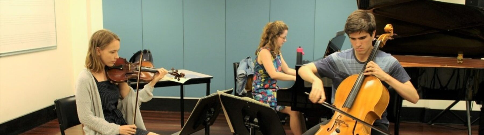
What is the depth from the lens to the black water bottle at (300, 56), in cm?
485.9
